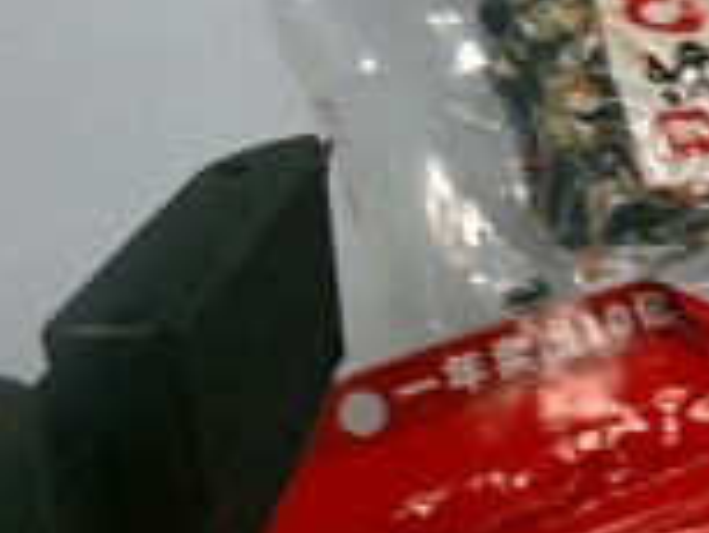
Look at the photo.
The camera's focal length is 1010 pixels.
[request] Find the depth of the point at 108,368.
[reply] 7.9cm.
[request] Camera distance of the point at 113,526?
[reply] 8.4cm.
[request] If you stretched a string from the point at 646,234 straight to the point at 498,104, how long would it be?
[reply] 4.8cm.
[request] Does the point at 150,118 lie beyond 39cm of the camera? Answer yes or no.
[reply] No.
